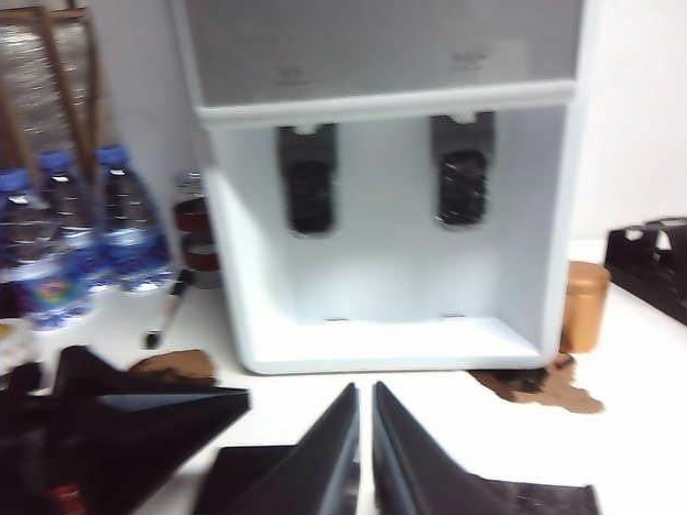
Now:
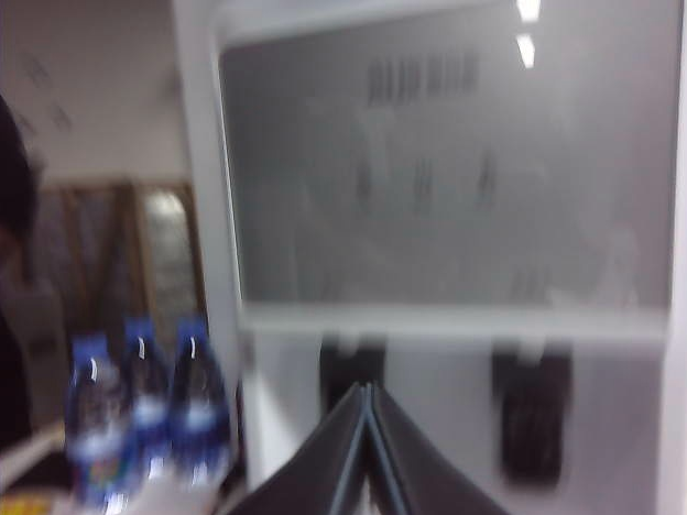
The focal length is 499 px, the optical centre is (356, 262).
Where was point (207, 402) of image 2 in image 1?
[144, 219]
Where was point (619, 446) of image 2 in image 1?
[528, 184]
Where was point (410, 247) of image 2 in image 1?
[356, 14]
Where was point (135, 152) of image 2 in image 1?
out of view
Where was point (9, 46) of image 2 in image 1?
out of view
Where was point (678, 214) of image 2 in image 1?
out of view
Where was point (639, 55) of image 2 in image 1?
out of view
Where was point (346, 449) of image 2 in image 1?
on the gripper
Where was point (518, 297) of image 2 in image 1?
[455, 58]
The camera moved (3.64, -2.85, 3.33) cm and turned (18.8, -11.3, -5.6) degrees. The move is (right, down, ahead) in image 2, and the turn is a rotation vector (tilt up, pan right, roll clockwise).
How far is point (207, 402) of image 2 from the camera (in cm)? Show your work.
Same point in image 1: (144, 219)
Lens distortion: small
With the camera's turn undone = (144, 219) rotated by (-18.8, 11.3, 5.6) degrees = (247, 368)
Shift in x = 247 - 207 = 40 px
Pixels from centre = 247 - 356 = -109 px
Depth = (focal length · move right - pixels from centre · move ahead) / shift = (499 · 3.64 - (-109) · 3.33) / 40 = (1816.36 - (-362.97)) / 40 = 2179.33 / 40 = 54.5 cm
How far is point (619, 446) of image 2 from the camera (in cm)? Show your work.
Same point in image 1: (528, 184)
Lens distortion: small
With the camera's turn undone = (528, 184) rotated by (-18.8, 11.3, 5.6) degrees = (650, 374)
Shift in y = 374 - 446 = -72 px
Pixels from centre = 374 - 262 = 112 px
Depth = (focal length · move down - pixels from centre · move ahead) / shift = (499 · (-2.85) - 112 · 3.33) / (-72) = (-1422.15 - 372.96) / (-72) = -1795.11 / (-72) = 24.9 cm
